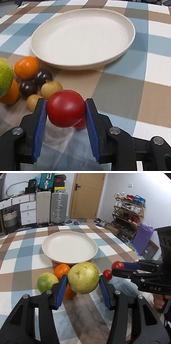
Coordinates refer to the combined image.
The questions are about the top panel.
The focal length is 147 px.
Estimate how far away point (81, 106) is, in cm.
11.0
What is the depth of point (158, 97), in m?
0.162
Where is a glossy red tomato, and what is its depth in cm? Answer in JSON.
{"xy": [66, 108], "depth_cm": 10.6}
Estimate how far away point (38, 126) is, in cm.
8.5
